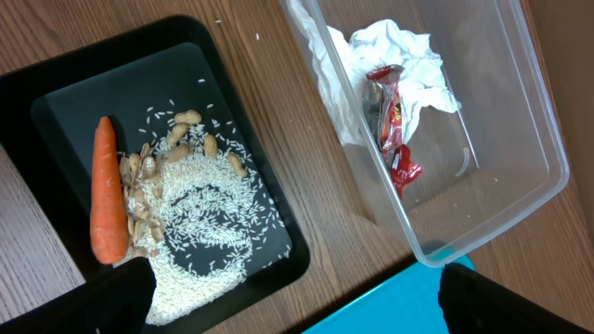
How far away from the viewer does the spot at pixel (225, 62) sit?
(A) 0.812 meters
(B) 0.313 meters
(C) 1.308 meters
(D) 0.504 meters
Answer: B
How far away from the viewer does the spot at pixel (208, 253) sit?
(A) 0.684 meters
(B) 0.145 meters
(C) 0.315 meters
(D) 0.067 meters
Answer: C
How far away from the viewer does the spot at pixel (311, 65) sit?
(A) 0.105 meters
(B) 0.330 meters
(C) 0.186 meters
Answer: B
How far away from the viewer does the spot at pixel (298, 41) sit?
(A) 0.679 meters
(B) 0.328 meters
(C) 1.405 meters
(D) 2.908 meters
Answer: B
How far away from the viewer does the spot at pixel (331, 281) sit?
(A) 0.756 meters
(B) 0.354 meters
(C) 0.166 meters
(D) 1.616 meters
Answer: B
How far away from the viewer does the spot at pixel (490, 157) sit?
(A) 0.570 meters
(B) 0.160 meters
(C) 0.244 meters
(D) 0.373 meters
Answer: D
